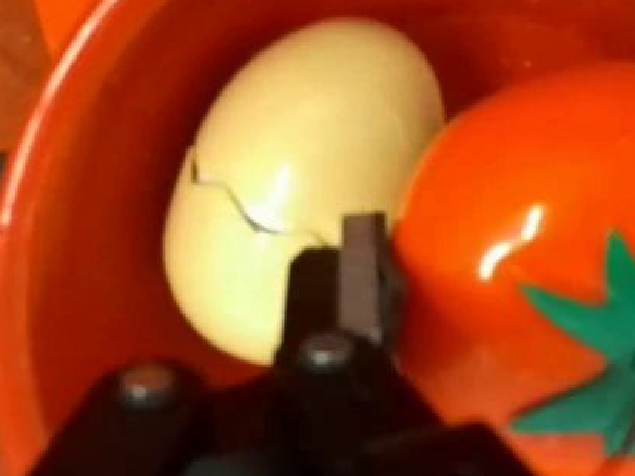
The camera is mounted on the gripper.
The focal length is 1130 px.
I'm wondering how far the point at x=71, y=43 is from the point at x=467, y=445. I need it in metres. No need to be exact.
0.10 metres

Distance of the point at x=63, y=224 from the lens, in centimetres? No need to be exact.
19 centimetres

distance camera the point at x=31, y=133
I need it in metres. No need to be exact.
0.18 metres

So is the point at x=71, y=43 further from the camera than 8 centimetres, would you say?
yes

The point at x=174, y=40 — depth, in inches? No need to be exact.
7 inches

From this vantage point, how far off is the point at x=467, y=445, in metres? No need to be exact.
0.10 metres

